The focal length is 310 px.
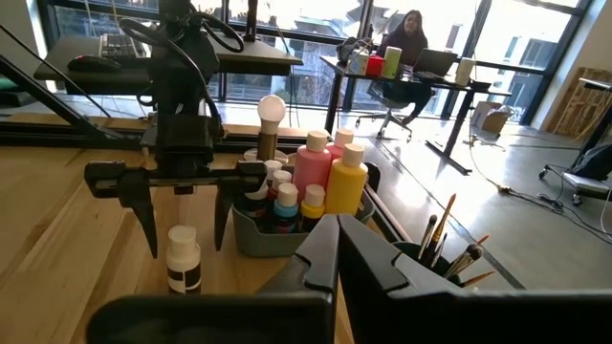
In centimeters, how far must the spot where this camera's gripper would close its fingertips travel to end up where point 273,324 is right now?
7.6

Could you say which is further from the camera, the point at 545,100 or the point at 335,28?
the point at 545,100

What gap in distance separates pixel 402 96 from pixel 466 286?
2691 millimetres

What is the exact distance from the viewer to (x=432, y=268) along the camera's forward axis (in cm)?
32.8

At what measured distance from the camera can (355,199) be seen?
42.8 cm

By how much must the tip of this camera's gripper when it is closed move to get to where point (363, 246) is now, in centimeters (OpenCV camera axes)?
(0.3, 0.0, -3.0)

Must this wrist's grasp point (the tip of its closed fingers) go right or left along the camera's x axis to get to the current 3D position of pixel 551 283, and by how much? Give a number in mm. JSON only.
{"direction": "right", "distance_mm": 1364}

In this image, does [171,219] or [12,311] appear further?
[171,219]

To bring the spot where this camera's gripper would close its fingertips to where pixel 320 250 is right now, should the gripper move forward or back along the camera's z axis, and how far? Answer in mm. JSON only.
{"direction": "back", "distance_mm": 34}

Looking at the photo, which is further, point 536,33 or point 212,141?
point 536,33

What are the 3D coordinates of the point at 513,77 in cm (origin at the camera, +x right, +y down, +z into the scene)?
(291.0, -136.6, 446.4)

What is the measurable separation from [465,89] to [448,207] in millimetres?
2682

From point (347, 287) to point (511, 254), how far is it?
7.568 feet

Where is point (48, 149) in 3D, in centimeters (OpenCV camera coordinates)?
(-51.6, -4.4, 59.9)

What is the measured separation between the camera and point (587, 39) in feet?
13.65

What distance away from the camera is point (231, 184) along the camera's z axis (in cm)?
34.6

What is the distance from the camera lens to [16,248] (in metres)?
0.38

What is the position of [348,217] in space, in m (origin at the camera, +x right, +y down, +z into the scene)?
(0.012, 0.015, 0.101)

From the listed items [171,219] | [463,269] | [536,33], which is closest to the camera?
[463,269]

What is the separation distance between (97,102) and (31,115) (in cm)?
16.7

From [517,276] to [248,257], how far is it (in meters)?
1.92

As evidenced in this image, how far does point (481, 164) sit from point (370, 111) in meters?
1.37

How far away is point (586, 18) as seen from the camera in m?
4.15

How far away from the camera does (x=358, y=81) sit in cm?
360.0

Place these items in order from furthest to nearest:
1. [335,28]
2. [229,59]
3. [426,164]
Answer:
[335,28], [426,164], [229,59]

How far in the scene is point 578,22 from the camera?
4.22 metres

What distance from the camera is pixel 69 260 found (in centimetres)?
38.0
